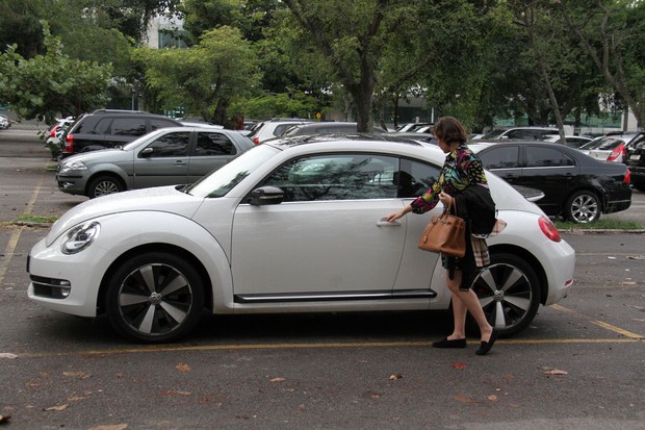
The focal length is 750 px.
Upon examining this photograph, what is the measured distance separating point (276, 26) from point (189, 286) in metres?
13.8

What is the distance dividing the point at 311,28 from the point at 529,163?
5.36 metres

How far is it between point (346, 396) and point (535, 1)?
16.7 m

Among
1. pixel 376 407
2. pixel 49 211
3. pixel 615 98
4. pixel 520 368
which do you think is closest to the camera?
pixel 376 407

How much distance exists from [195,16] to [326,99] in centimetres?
850

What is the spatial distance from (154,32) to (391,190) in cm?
6574

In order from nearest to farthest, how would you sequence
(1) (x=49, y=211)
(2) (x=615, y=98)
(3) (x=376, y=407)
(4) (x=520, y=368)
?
(3) (x=376, y=407)
(4) (x=520, y=368)
(1) (x=49, y=211)
(2) (x=615, y=98)

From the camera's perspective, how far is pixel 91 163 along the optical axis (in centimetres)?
1428

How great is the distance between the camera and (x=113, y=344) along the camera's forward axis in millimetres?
5836

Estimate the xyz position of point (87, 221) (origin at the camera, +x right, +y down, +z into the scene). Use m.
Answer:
(-1.80, 0.05, 5.76)

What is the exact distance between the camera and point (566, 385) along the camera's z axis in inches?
206

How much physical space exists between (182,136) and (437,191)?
32.5 feet

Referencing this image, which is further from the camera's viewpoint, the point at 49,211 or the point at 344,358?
the point at 49,211

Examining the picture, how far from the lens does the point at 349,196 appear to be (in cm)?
606

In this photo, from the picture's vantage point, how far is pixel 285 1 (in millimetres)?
15102

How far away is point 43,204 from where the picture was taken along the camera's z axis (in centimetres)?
1499

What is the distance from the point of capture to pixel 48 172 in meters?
22.6

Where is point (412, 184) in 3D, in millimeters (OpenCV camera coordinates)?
(740, -248, 6180)

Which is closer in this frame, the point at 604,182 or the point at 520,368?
the point at 520,368

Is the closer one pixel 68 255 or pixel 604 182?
pixel 68 255

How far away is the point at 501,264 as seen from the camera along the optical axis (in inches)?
241

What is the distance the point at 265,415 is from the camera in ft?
14.9

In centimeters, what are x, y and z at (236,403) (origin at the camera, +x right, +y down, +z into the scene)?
(-54, 118, 472)
